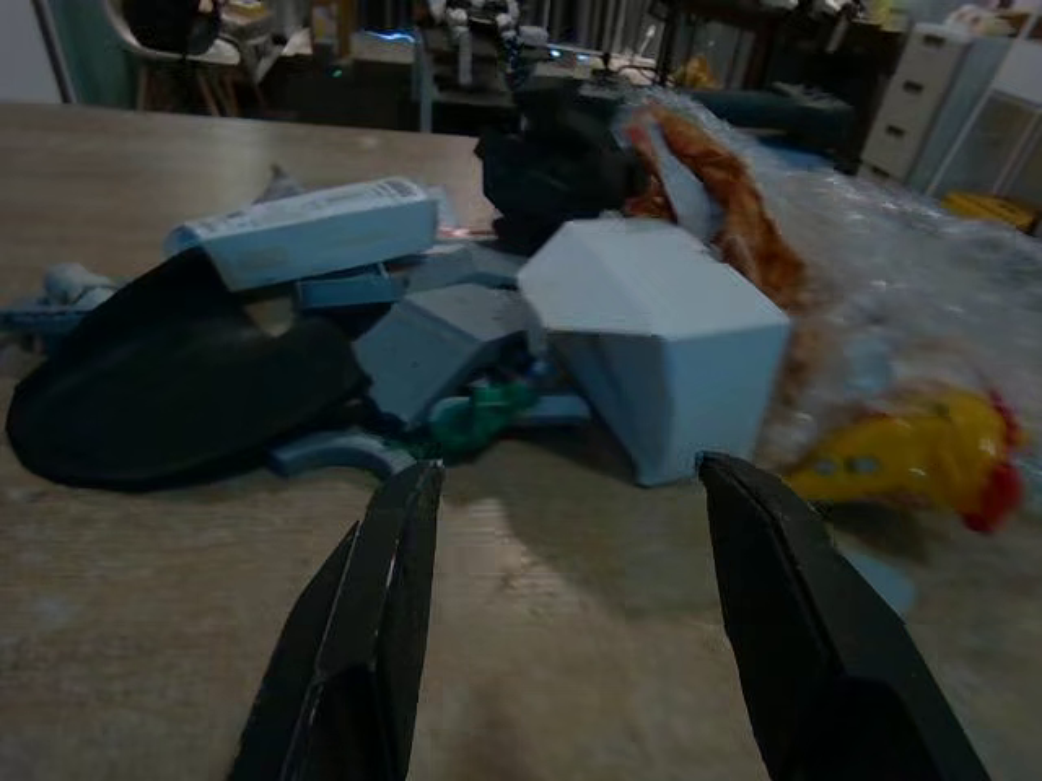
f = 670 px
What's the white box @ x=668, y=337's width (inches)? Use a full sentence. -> The estimated width of the white box @ x=668, y=337 is 2.7 inches.
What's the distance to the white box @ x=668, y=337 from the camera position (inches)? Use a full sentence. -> The image puts the white box @ x=668, y=337 at a depth of 7.7 inches.
